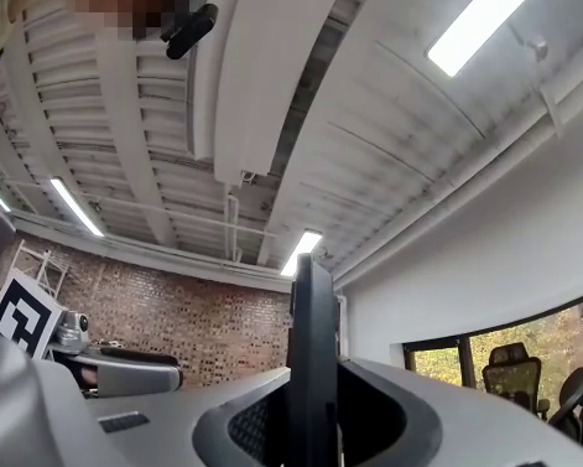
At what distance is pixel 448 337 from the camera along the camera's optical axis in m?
1.511

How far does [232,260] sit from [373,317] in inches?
104.07

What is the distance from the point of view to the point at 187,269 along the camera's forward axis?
3237 millimetres

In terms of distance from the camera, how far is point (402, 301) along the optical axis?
224.0 cm

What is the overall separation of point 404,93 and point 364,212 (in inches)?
59.82

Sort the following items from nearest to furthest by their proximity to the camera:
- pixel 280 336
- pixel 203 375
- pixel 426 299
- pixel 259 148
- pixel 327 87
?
pixel 327 87, pixel 259 148, pixel 426 299, pixel 203 375, pixel 280 336

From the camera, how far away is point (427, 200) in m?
1.413

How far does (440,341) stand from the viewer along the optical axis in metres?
1.611

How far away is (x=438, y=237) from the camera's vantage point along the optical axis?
1.947 m

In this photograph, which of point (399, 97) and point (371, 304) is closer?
point (399, 97)

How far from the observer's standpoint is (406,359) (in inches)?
78.89

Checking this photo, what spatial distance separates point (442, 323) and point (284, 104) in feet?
8.715

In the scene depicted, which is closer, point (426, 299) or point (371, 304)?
point (426, 299)

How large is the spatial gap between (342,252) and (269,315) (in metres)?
1.815

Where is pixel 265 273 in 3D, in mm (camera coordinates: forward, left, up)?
(3274, 469, -692)

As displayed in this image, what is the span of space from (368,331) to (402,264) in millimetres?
1290

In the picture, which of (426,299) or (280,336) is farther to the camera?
(280,336)

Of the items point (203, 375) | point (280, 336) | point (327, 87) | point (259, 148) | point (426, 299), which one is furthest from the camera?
point (280, 336)

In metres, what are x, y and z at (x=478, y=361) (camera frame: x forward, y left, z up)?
(1.094, -1.953, -1.315)

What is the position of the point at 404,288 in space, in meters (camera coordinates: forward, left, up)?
(2.293, -1.605, -0.760)

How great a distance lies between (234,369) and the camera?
2.627 meters

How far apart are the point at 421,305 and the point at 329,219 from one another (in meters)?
1.727

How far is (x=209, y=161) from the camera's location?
2.059 m
